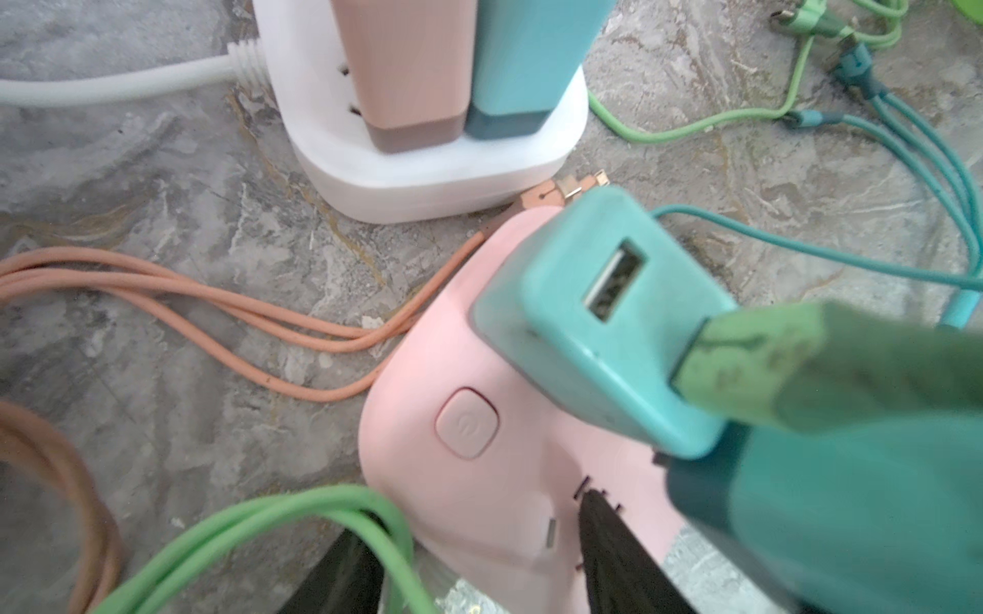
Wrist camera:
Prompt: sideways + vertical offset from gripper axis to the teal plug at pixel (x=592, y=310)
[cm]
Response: Right: 2 cm; up: 6 cm

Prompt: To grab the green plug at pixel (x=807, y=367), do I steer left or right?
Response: Right

